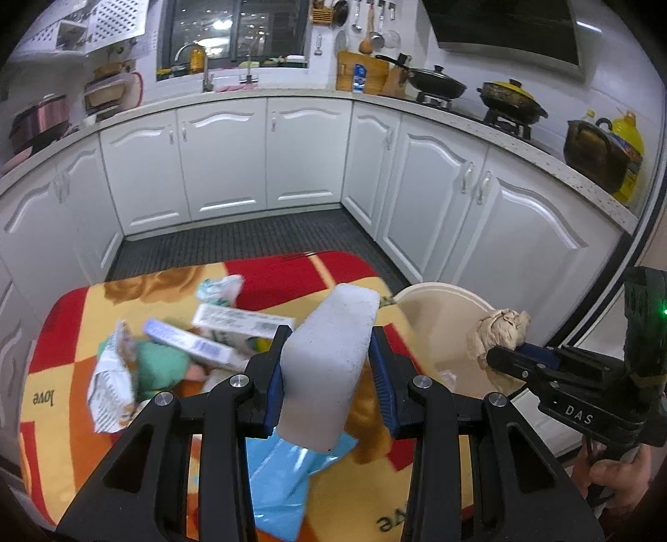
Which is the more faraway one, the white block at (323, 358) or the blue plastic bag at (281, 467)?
the blue plastic bag

